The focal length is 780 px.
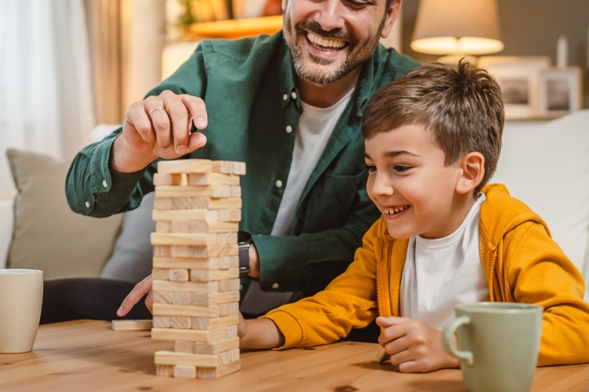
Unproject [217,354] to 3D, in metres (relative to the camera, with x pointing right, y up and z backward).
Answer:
(-0.08, -0.16, -0.80)

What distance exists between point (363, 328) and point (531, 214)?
0.35m

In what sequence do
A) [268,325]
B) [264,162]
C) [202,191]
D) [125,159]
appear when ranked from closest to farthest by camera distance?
[202,191] < [268,325] < [125,159] < [264,162]

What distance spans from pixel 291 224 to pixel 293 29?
0.38 metres

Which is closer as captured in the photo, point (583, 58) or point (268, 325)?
point (268, 325)

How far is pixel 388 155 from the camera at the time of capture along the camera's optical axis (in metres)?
1.08

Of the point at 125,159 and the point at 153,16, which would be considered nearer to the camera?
the point at 125,159

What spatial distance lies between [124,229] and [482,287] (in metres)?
1.38

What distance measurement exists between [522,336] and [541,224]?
1.13ft

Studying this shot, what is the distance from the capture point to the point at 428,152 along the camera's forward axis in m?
1.08

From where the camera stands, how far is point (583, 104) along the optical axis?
3.51m

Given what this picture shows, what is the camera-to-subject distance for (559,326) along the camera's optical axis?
0.89m

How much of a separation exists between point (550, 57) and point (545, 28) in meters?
0.14

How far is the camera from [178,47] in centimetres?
328

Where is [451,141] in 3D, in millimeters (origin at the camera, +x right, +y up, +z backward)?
(218, 76, -1093)

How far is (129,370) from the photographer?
0.84 m

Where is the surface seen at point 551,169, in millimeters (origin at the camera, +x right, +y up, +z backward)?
(612, 64, -1888)

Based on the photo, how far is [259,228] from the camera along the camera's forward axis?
5.04 feet

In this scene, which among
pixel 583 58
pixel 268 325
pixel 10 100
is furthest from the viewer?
pixel 583 58

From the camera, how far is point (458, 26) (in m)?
3.29

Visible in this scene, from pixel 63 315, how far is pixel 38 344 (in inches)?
12.0

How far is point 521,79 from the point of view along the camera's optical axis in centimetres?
351
